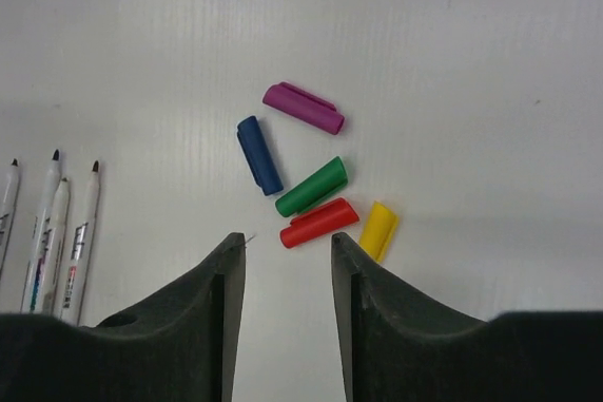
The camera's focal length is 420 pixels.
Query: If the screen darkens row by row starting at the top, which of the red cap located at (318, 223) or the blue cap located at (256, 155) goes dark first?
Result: the blue cap
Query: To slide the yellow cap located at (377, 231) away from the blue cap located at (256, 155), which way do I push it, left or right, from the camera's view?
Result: right
